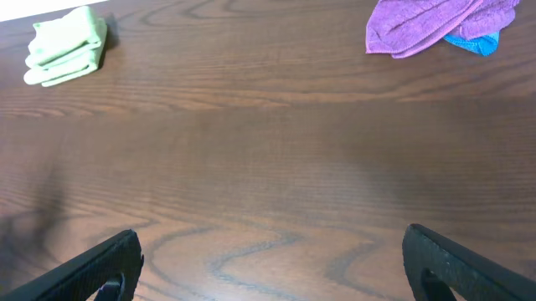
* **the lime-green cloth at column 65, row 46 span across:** 0.16 meters
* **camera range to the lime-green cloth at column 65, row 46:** 0.55 meters
